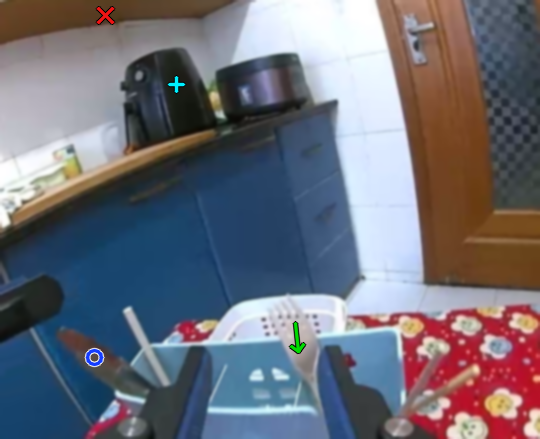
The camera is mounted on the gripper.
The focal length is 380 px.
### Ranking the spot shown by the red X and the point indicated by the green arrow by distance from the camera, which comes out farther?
the spot shown by the red X

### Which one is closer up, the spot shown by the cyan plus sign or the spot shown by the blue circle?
the spot shown by the blue circle

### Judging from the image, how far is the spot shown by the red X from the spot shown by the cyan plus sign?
17.4 inches

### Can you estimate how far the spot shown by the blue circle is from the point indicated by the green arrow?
5.4 inches

